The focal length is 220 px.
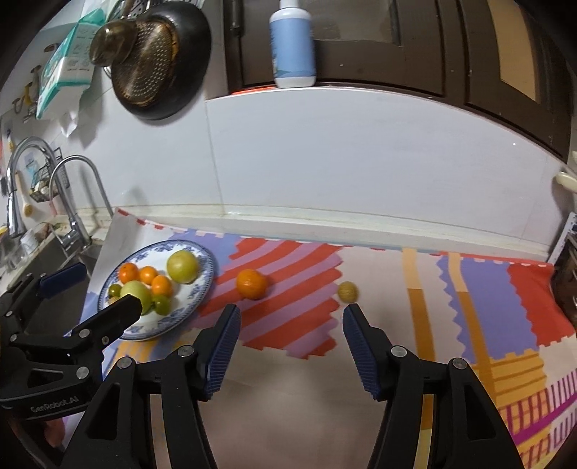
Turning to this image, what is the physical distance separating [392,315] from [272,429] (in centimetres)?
19.2

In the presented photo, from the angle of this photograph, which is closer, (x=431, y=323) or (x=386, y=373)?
(x=386, y=373)

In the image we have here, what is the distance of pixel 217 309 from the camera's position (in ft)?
0.898

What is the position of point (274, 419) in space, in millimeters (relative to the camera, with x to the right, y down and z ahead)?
(-16, 161, 163)

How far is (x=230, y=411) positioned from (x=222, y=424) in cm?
1.6

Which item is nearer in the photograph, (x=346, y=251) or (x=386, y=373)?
(x=386, y=373)

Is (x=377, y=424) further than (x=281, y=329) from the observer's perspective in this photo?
No

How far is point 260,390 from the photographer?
189 millimetres

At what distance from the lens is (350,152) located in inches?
10.91

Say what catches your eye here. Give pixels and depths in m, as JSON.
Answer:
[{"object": "blue-patterned plate", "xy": [206, 285], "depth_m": 0.291}, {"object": "small yellowish fruit", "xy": [347, 291], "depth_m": 0.262}]

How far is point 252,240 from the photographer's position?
37.7 cm

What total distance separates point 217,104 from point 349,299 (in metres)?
0.331

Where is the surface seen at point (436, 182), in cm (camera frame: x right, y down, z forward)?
(21.2, -9.8, 26.6)

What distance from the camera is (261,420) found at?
0.163 metres

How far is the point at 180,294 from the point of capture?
0.288 m

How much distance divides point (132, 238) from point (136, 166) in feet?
0.503

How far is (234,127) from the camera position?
0.286 metres

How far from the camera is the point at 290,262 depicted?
34.1 centimetres
